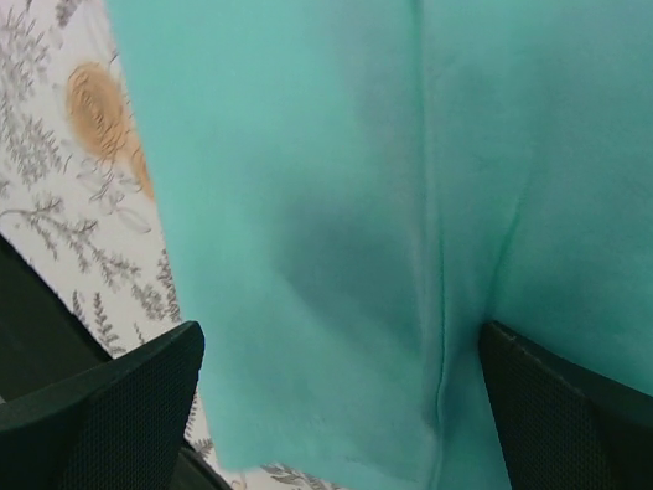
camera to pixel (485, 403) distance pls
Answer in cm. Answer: 15.3
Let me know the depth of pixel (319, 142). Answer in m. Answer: 0.159
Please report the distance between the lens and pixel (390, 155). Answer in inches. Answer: 5.8
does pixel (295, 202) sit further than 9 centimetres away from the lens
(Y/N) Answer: Y
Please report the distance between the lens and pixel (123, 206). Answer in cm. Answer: 22.4
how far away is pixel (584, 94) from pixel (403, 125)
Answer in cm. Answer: 4.8
